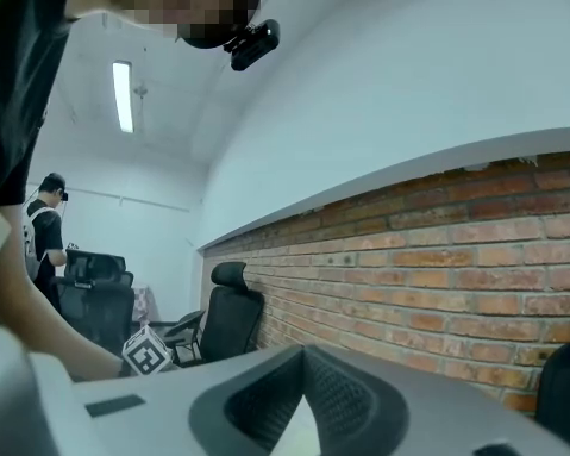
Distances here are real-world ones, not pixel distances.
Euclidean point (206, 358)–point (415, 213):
147.6 cm
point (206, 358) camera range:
102.4 cm
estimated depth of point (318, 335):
65.5 cm
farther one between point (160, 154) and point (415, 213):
Point (160, 154)
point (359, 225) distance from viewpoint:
62.5 cm
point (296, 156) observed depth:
82.2 cm
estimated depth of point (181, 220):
310.6 cm
